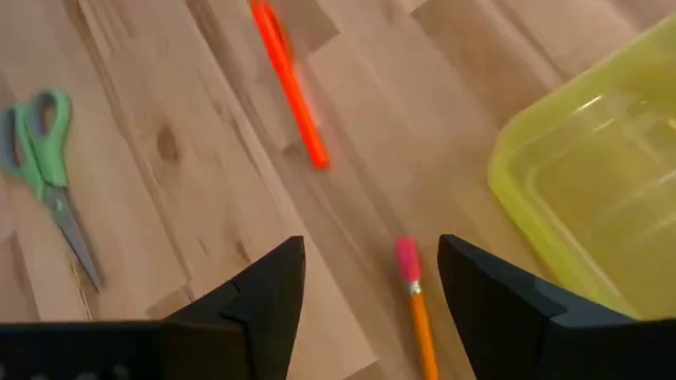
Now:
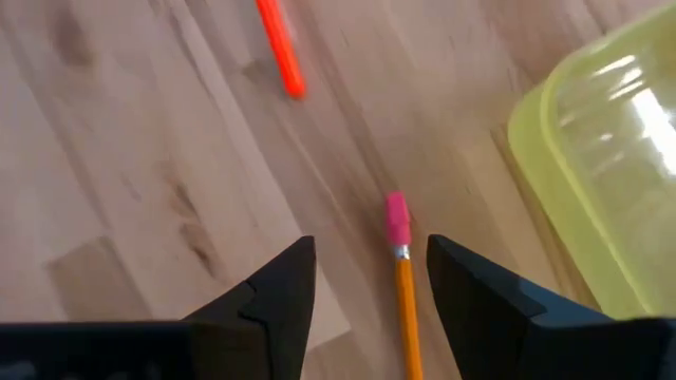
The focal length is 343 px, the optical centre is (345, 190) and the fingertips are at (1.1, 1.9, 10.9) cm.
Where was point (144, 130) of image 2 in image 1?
[213, 202]
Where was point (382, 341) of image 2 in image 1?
[406, 370]
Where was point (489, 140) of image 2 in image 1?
[480, 188]
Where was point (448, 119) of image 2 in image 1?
[444, 174]
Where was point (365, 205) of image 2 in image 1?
[383, 251]
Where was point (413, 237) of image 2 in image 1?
[423, 273]
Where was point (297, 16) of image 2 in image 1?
[320, 111]
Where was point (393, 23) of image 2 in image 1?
[394, 106]
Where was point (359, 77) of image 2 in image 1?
[370, 149]
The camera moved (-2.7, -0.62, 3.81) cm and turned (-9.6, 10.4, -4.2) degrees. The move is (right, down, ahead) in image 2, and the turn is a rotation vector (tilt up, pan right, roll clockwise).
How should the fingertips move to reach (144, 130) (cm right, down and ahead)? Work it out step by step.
Same point in image 1: (213, 202)
Lens distortion: small
With the camera's turn undone = (213, 202) rotated by (9.6, -10.4, 4.2) degrees = (135, 129)
Disparity in x = 135 - 144 = -9 px, too small to triangulate
Estimated depth ≈ 17.6 cm
Right of the camera ≈ -10.5 cm
Down from the camera ≈ -3.1 cm
From the fingertips = (right, down, depth) - fingertips = (-10.5, -3.1, 17.6) - (1.1, 1.9, 10.9) = (-11.6, -5.0, 6.7) cm
Would closing now pinch that exact spot? no
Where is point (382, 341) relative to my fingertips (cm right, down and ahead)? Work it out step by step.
Same point in image 1: (406, 370)
Lens distortion: small
With the camera's turn undone = (406, 370) rotated by (9.6, -10.4, 4.2) degrees = (331, 302)
Disparity in x = 331 - 382 = -51 px
Pixels from centre = 331 - 345 = -14 px
Depth = (focal length × move right - pixels from centre × move ahead) / disparity = (343 × (-2.7) - (-14) × 3.81) / (-51) = (-926.1 - (-53.34)) / (-51) = -872.76 / (-51) = 17.1 cm
Right of the camera = (x - centre x) × depth / focal length = (382 - 345) × 17.1 / 343 = 1.8 cm
Down from the camera = (y - centre y) × depth / focal length = (341 - 190) × 17.1 / 343 = 7.5 cm
From the fingertips = (right, down, depth) - fingertips = (1.8, 7.5, 17.1) - (1.1, 1.9, 10.9) = (0.7, 5.6, 6.2) cm
Would closing now pinch that exact spot? no
